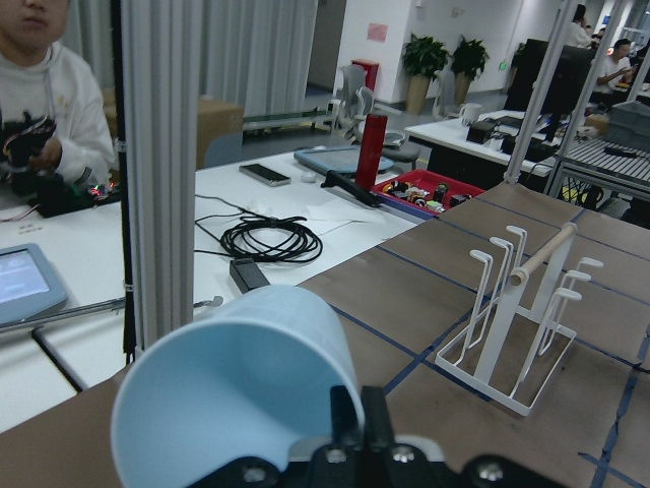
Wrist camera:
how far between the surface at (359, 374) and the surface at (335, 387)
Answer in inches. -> about 18.5 inches
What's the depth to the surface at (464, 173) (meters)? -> about 2.123 meters
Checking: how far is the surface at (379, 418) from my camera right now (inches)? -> about 5.3 inches
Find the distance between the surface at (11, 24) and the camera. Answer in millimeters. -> about 1050 millimeters
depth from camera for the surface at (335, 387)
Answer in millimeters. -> about 156 millimeters
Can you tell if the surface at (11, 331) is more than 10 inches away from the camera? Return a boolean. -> true
